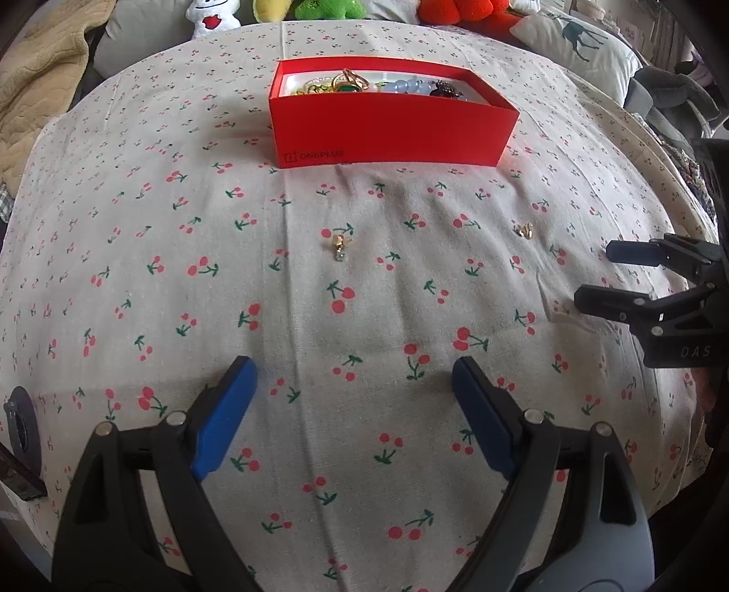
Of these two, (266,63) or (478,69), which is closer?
(266,63)

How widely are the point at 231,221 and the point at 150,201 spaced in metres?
0.075

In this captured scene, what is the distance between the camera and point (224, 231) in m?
0.144

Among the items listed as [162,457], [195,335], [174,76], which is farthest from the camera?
[174,76]

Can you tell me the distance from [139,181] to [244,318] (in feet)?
0.517

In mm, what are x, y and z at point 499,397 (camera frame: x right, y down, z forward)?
(49, 37, 78)

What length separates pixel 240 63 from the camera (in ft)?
0.895

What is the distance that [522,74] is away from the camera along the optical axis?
327 mm

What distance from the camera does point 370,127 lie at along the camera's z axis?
6.38 inches

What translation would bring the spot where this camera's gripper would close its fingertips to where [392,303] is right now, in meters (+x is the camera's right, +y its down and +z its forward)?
(0.019, -0.027, 0.002)

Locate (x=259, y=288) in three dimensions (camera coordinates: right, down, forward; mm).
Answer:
(-45, 1, 131)

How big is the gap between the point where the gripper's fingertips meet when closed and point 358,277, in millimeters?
40

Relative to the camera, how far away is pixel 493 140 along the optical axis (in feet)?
0.570

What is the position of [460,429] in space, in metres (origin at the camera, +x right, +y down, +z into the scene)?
(0.045, 0.059, 0.099)

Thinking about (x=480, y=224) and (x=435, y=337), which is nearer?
(x=435, y=337)

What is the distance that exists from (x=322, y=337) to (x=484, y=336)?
0.076m

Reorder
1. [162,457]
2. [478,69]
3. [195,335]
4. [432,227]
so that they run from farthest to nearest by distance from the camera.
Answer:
[478,69], [432,227], [195,335], [162,457]

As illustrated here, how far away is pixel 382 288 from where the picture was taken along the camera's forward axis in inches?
5.35

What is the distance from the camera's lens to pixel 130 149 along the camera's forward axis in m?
0.194

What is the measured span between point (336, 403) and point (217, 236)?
0.108 meters

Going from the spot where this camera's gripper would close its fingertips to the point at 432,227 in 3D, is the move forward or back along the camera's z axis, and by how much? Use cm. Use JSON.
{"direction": "forward", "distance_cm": 2.7}

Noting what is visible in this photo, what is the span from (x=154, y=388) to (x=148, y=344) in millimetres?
23

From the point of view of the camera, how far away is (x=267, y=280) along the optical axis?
13.3 centimetres

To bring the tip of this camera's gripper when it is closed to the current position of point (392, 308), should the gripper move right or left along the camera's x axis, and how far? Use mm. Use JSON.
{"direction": "right", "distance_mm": 19}

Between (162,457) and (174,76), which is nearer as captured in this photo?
(162,457)

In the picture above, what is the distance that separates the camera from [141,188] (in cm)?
15.9

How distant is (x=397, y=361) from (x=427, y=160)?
0.150 meters
